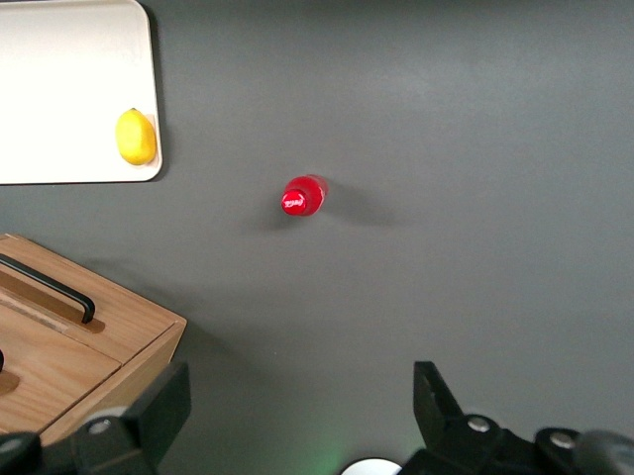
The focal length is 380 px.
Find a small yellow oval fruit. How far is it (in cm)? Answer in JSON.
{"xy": [135, 134], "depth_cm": 55.8}
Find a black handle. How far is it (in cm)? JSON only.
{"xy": [89, 306], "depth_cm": 52.1}
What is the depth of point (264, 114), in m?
0.586
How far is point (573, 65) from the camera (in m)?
0.546
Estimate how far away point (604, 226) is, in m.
0.586
